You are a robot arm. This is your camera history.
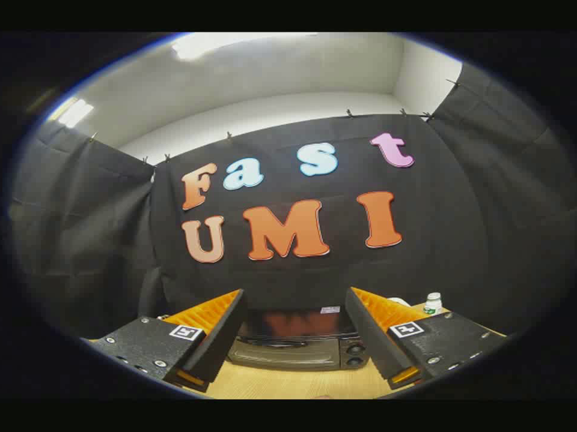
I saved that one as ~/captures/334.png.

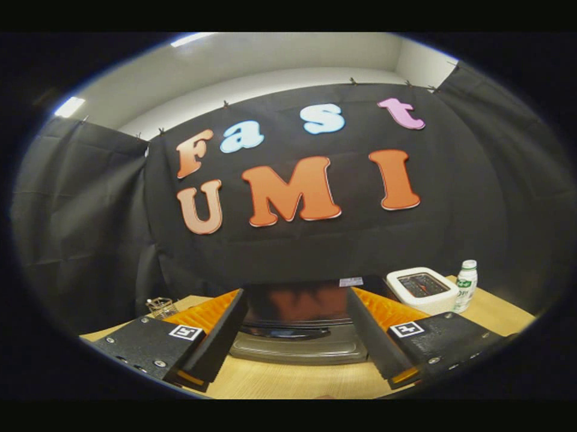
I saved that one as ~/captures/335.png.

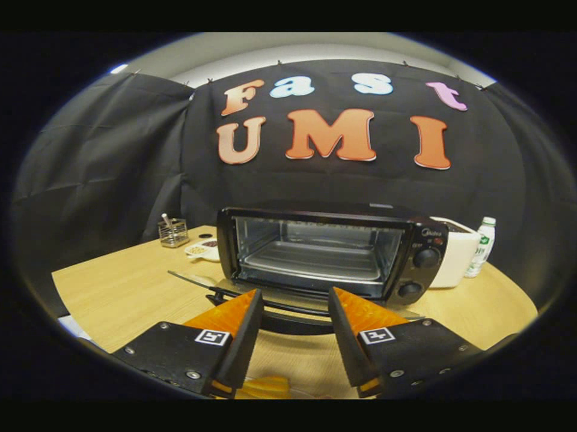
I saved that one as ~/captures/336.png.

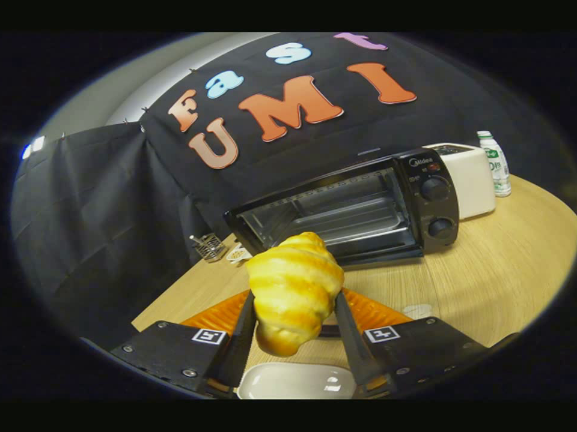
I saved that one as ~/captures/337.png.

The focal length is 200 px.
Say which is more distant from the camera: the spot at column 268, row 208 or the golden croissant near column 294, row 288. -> The spot at column 268, row 208
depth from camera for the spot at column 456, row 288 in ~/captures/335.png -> 271 mm
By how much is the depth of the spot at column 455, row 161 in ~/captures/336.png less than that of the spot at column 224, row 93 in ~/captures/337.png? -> 166 mm
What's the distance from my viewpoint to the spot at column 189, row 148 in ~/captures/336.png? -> 1036 mm
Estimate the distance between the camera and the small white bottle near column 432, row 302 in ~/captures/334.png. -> 400 mm
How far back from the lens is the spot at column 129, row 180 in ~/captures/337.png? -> 892 mm
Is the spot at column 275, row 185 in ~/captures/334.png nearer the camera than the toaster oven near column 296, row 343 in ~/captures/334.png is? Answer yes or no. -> No
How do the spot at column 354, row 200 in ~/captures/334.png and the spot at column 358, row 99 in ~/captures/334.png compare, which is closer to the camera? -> The spot at column 354, row 200 in ~/captures/334.png
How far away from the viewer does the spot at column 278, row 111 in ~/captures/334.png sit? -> 1845 mm
